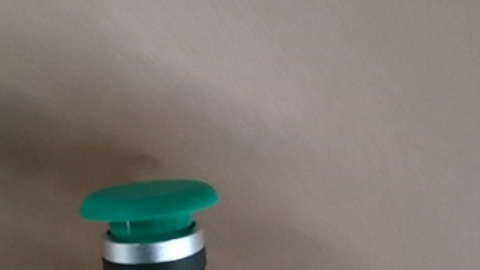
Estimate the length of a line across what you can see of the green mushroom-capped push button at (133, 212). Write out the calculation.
Physical span ≈ 3.6 cm
Edges: (85, 217), (211, 206)
Span in the image = √((211 − 85)² + (217 − 206)²) = 126 px
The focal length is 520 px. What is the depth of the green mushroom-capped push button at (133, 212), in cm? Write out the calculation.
Depth = focal length × physical span ÷ span in the image = 520 × 3.6 ÷ 126 = 14.9 cm
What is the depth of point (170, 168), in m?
0.205
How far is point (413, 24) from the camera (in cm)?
20.4
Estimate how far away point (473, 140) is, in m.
0.218
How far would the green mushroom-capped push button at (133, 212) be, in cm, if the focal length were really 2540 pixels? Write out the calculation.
Depth = focal length × physical span ÷ span in the image = 2540 × 3.6 ÷ 126 = 72.6 cm
